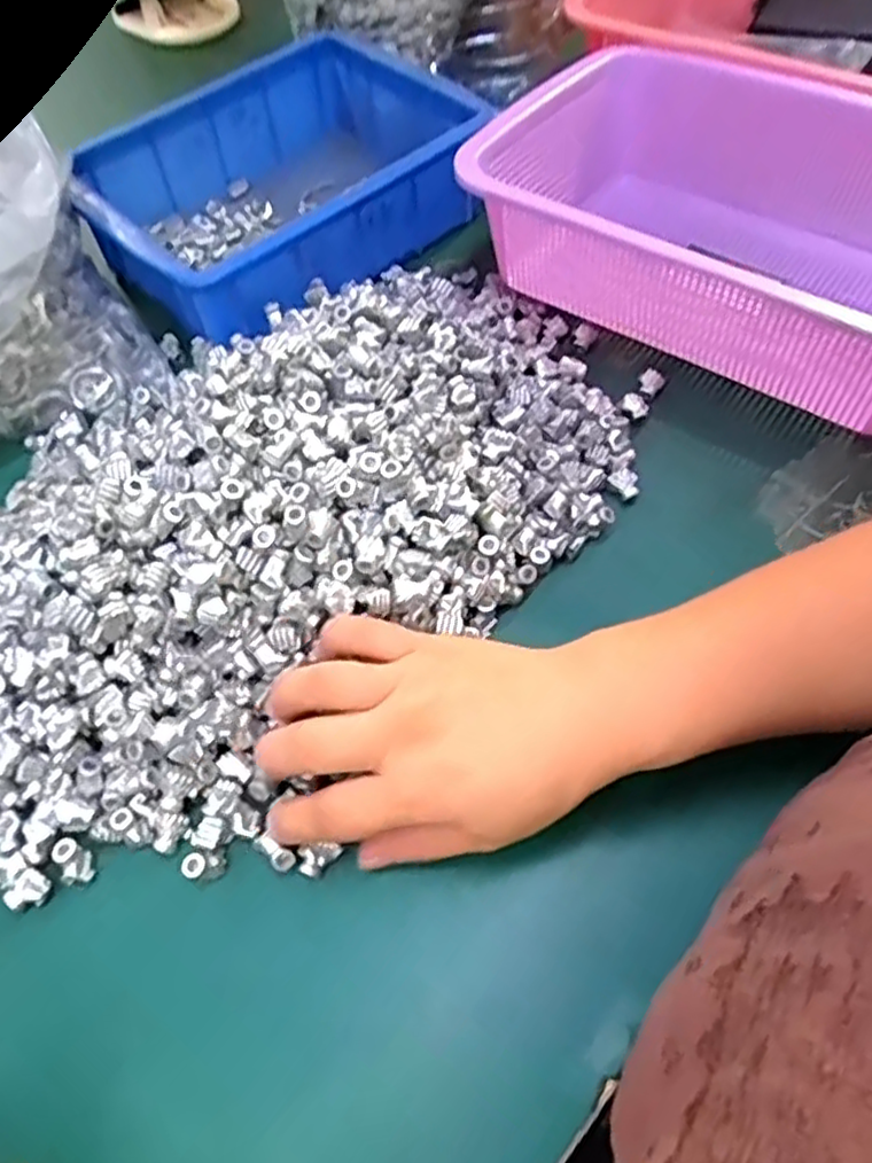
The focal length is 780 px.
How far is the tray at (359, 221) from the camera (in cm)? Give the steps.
Edges: (113, 270), (473, 94)
Physical span ~ 26.6 cm
Span in the image = sqrt((473 - 113)**2 + (270 - 94)**2) = 401 px
Depth = focal length * physical span / span in the image = 780 * 26.6 / 401 = 51.7 cm
